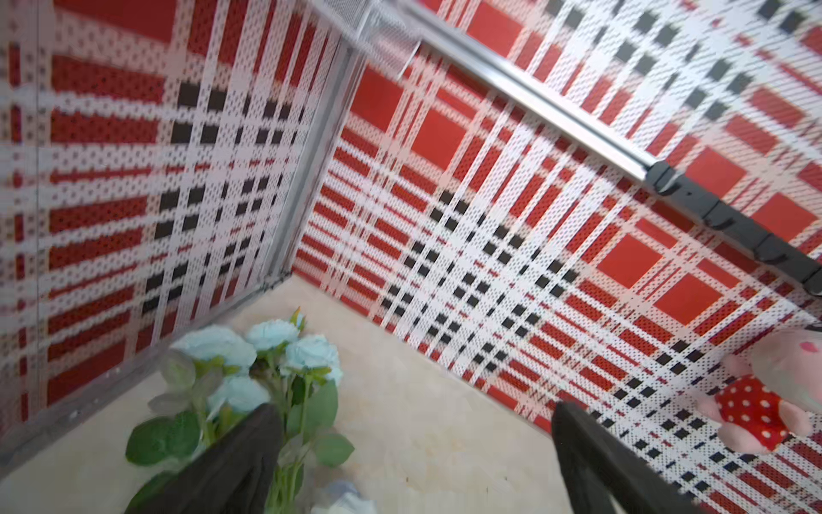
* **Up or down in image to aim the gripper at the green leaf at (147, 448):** down
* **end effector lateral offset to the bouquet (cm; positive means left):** 20
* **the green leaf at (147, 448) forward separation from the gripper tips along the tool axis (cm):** 10
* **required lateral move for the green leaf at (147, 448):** left
